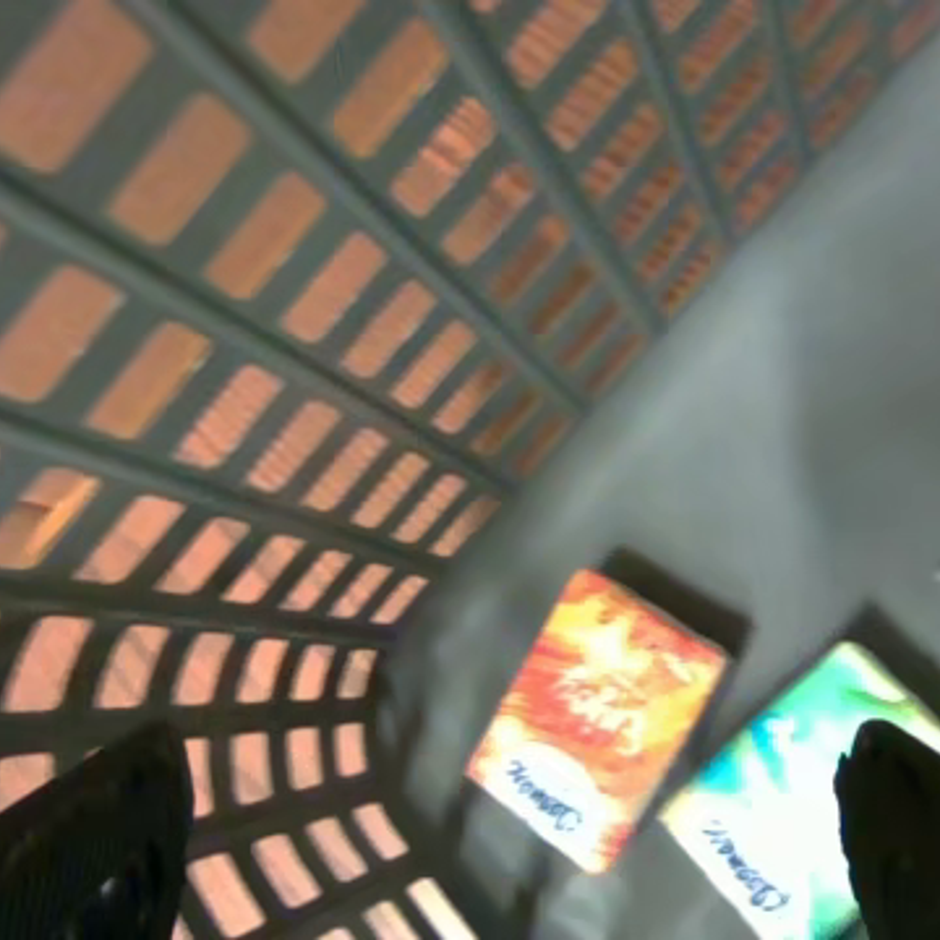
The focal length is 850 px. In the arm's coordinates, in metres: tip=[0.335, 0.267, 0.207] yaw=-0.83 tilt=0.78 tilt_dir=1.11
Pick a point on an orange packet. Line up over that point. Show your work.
Orange packet: at (620, 674)
Spot straight below the gripper: (688, 726)
Error right in the picture ≈ -0.019 m
Error up in the picture ≈ 0.013 m
Picture right, in the arm's axes = (cos(yaw), sin(yaw)) = (cos(-0.83), sin(-0.83)) = (0.675, -0.738)
Picture up, in the arm's axes = (-sin(yaw), cos(yaw)) = (0.738, 0.675)
Move = error right × picture right + error up × picture up = -0.019 × (0.675, -0.738) + 0.013 × (0.738, 0.675) = (-0.003, 0.023) m
Goal = tip + move = (0.335, 0.267) + (-0.003, 0.023) = (0.332, 0.290) m
Distance to move = √((-0.003)² + 0.023²) = 0.023 m
Lined up already (within 0.02 m)? 0.023 ≥ 0.02, so no
